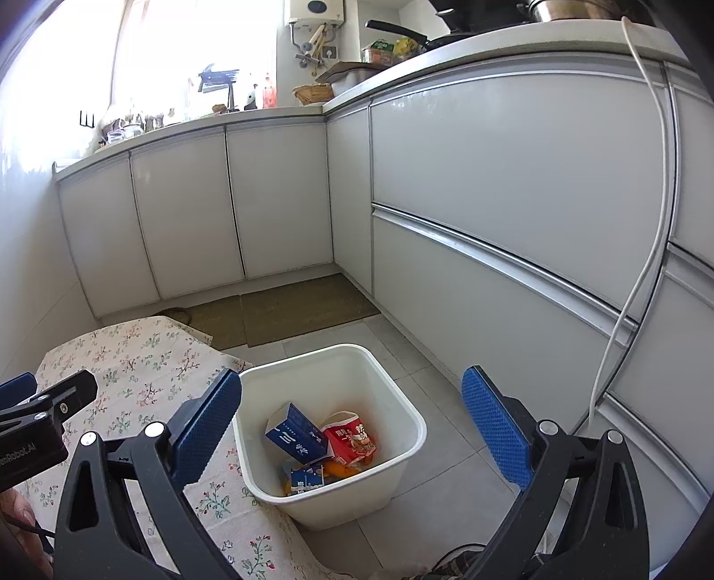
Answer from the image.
From where the camera stands, is the floral cloth at [134, 357] or the brown mat at [286, 307] closer? Answer: the floral cloth
Check: the red snack packet at [353, 440] nearer than 20 cm to camera? Return a boolean. Answer: false
The smaller blue-and-white carton at [307, 480] or the white plastic bin at [402, 402], farther from camera? Answer: the smaller blue-and-white carton
Which is at less depth: pixel [527, 277] or pixel [458, 444]? Answer: pixel [527, 277]
Tell me by how much the blue carton at [297, 435] is farther from the camera than pixel [550, 134]. Answer: 15.8 cm
